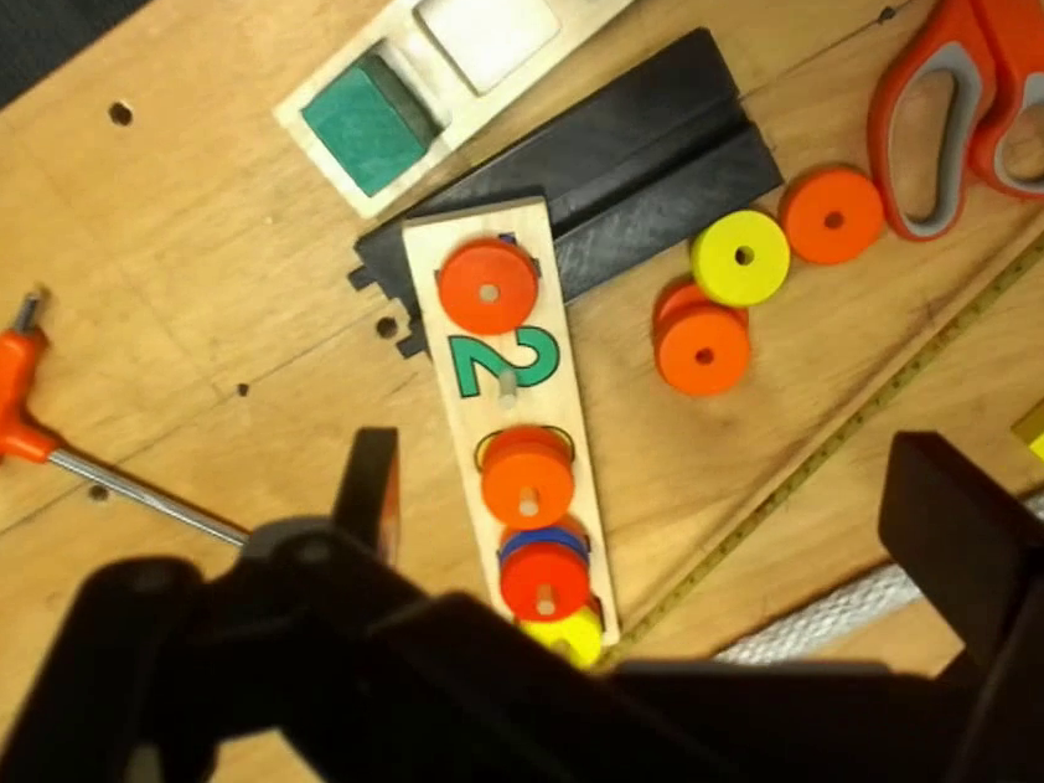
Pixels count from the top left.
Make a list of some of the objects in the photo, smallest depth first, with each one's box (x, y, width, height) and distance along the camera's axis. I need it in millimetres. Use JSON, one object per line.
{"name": "green block", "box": [301, 53, 140, 143], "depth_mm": 304}
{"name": "orange ring", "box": [438, 238, 100, 98], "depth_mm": 327}
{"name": "black plastic part", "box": [348, 30, 434, 326], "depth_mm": 340}
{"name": "orange ring", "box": [781, 168, 104, 98], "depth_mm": 346}
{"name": "yellow ring", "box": [692, 210, 99, 98], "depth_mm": 351}
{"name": "orange ring", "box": [481, 427, 94, 103], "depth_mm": 352}
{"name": "orange ring", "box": [653, 274, 96, 68], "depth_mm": 356}
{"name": "orange ring", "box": [655, 305, 96, 91], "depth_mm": 360}
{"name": "orange ring", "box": [500, 544, 91, 78], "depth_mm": 361}
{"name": "wooden peg board", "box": [402, 199, 218, 446], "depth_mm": 362}

